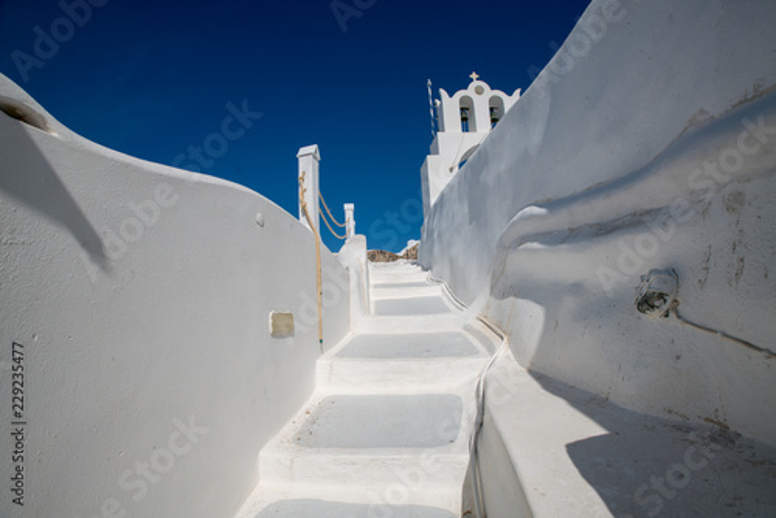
From the camera, the white post near column 309, row 182 is more distant than the white step near column 374, row 441 by 1.8 metres.
The Euclidean distance from the white post near column 309, row 182 to the spot at pixel column 98, row 324 measures 2.9 metres.
The straight-line distance between the white step near column 374, row 441 and the spot at pixel column 22, row 295 is 2.0 metres.
The camera sees the spot at pixel column 98, row 324 at a depth of 1.8 metres.
In camera coordinates, the spot at pixel column 174, row 428 has a depth of 2.0 metres.
From the viewpoint of this photo, the spot at pixel column 22, row 295 is 1.6 metres away.
The straight-line distance between the spot at pixel column 112, row 338 and the spot at pixel column 174, row 428 is 0.5 metres.
The distance from the camera to the spot at pixel column 112, row 338 is 1.8 metres.
